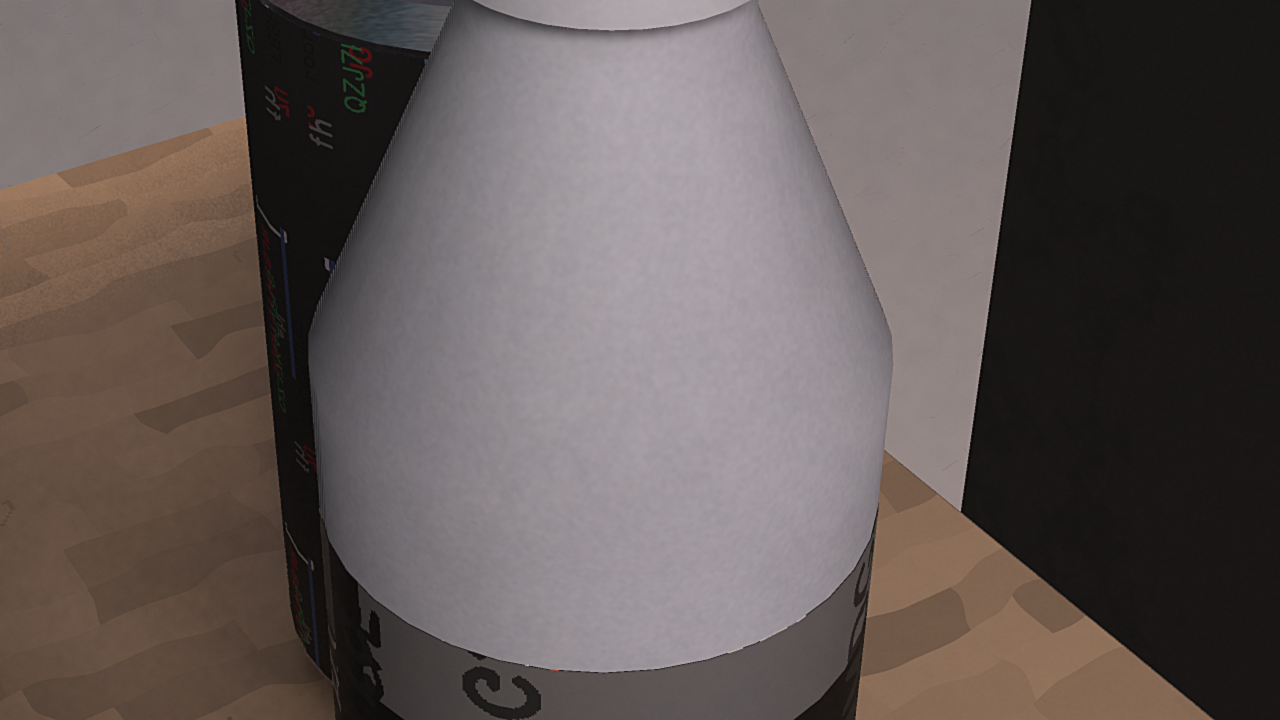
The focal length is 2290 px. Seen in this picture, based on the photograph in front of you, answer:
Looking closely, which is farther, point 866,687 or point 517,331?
point 866,687

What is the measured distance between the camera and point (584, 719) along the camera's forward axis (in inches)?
8.22

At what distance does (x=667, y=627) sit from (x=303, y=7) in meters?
0.108

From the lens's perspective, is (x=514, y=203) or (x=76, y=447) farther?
(x=76, y=447)

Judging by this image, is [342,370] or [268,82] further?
[268,82]

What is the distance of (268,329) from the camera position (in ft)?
1.049

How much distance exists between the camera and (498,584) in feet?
0.659

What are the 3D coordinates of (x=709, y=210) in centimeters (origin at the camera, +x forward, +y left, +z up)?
(19.1, -0.6, 1.2)

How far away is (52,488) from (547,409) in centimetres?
21.6

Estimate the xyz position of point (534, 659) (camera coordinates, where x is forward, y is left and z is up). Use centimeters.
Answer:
(20.5, 0.9, -2.7)

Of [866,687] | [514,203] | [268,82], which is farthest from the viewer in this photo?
[866,687]

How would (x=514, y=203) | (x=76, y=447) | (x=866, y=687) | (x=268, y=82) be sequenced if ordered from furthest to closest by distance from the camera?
(x=76, y=447)
(x=866, y=687)
(x=268, y=82)
(x=514, y=203)

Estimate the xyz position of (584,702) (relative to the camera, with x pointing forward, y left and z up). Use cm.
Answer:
(20.8, 0.5, -3.1)

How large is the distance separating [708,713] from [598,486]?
2.9cm

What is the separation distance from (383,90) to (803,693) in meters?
0.097

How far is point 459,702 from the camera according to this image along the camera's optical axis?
21.2 centimetres

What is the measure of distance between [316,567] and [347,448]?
13.1cm

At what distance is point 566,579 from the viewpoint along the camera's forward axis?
199 millimetres

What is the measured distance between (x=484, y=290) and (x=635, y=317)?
0.043ft

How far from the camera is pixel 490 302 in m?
0.193

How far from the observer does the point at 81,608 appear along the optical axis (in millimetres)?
364

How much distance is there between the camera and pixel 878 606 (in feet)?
1.209

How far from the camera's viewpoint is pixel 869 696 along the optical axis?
352 millimetres
